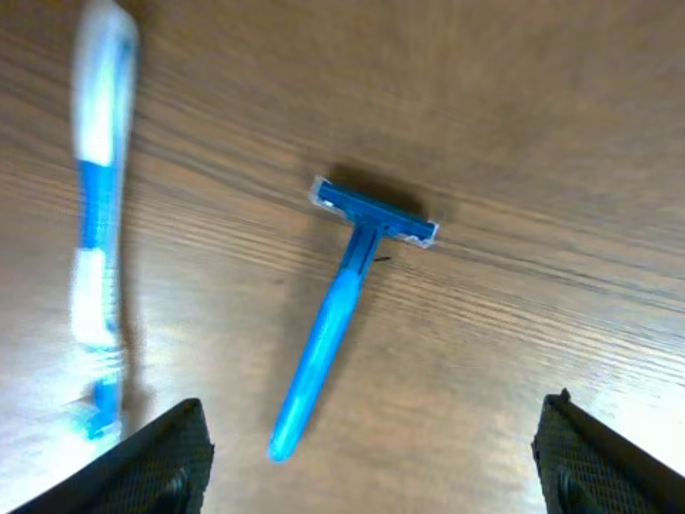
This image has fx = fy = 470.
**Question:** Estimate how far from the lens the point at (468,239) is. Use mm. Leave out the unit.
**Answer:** 157

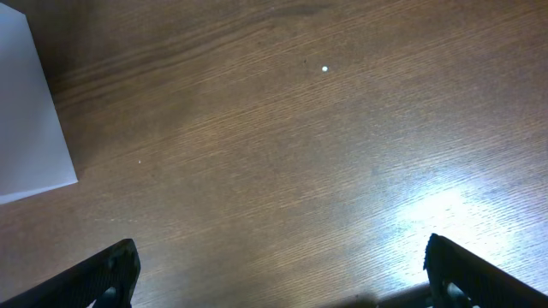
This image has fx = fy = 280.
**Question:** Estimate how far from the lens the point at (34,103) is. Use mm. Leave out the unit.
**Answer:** 275

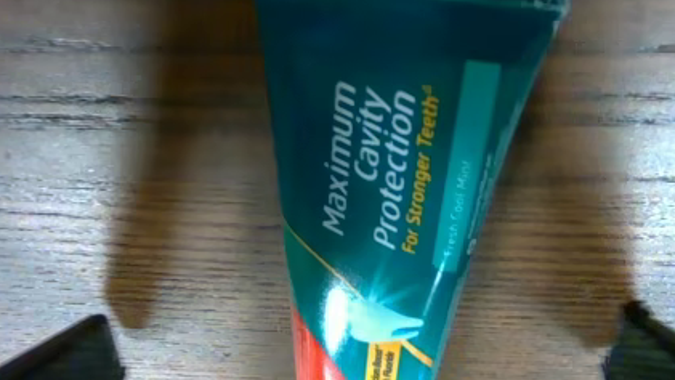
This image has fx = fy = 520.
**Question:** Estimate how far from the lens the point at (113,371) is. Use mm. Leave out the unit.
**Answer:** 98

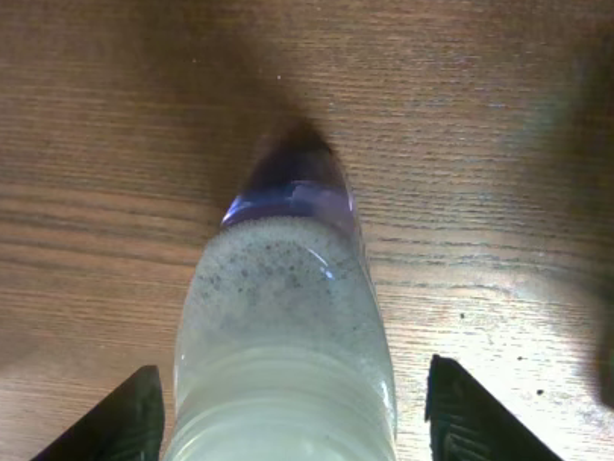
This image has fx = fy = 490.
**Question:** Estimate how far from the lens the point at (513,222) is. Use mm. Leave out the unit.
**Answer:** 196

